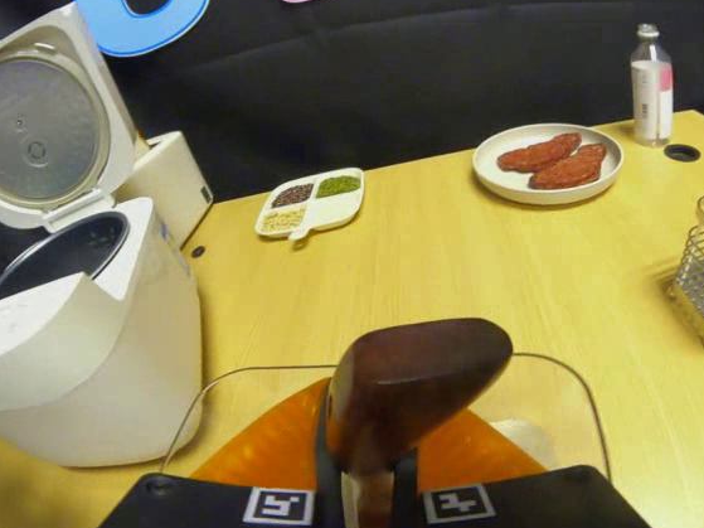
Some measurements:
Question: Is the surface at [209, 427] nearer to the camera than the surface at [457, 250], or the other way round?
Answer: The surface at [209, 427] sits closer.

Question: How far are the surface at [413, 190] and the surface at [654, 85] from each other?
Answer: It's about 39.0 centimetres.

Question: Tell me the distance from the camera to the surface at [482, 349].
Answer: It's about 6.7 centimetres away.

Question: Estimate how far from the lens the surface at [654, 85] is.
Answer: Close to 38.0 centimetres.

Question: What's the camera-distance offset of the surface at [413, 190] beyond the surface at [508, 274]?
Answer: Depth difference is 18.0 centimetres.

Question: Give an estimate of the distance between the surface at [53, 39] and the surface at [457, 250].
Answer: That's roughly 47.6 centimetres.

